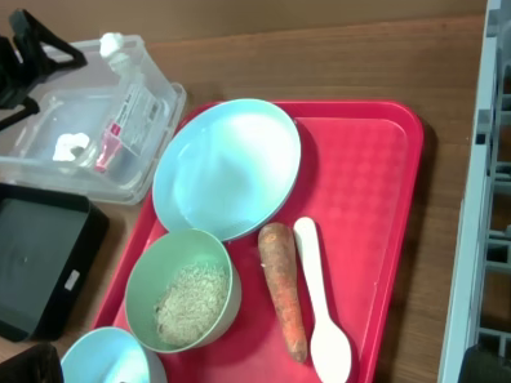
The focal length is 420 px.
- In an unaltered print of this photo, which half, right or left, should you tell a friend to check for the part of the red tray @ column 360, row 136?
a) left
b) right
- b
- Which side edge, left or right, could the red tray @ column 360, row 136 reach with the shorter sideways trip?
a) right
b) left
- a
